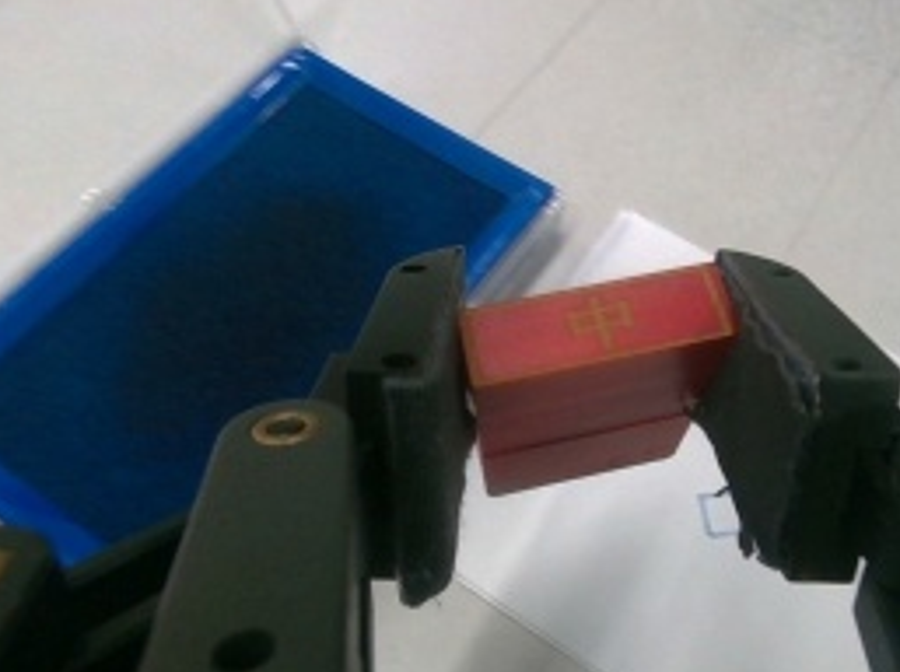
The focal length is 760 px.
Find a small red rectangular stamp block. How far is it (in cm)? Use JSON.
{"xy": [597, 372], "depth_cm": 8.3}
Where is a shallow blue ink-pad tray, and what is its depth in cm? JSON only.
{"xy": [215, 295], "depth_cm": 17.2}
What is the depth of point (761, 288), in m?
0.08
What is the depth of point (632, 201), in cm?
20.9
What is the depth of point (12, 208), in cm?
19.5
